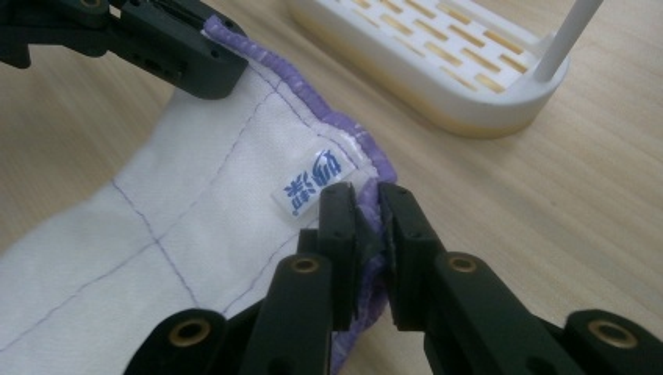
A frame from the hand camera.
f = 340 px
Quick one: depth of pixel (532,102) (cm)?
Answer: 14.1 centimeters.
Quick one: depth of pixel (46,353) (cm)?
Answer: 11.6 centimeters.
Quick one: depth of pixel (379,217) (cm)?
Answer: 9.0 centimeters.
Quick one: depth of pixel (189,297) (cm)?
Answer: 12.0 centimeters.
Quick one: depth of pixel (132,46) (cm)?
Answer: 11.1 centimeters.
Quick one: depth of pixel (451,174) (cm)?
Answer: 15.6 centimeters.
